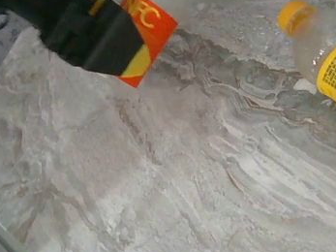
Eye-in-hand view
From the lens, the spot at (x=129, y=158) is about 42.7cm away.
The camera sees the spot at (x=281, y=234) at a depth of 31.4cm.
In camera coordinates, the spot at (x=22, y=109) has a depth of 57.1cm.
